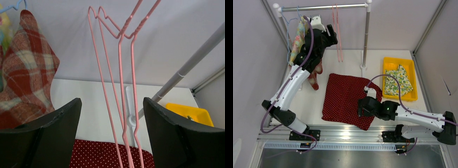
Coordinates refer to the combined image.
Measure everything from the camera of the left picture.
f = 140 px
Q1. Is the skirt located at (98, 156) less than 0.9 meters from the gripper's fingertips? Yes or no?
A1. Yes.

